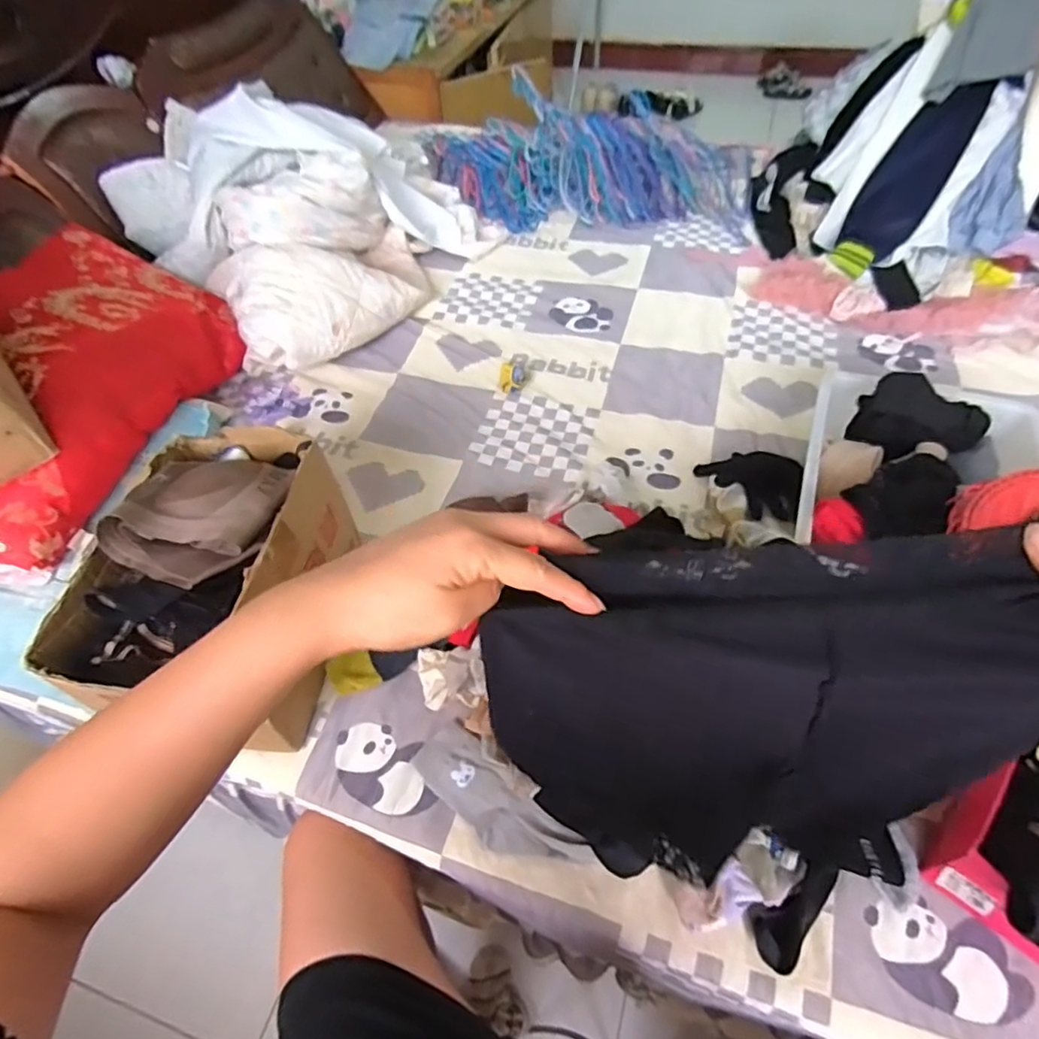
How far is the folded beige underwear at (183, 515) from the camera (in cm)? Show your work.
Edges: (126, 568), (274, 464)
Actual size ~ 19.7 cm
Size in the image = sqrt((274 - 126)**2 + (568 - 464)**2) = 181 px
Focal length ~ 600 px
Distance = focal length * actual size / size in the image = 600 * 19.7 / 181 = 65.3 cm
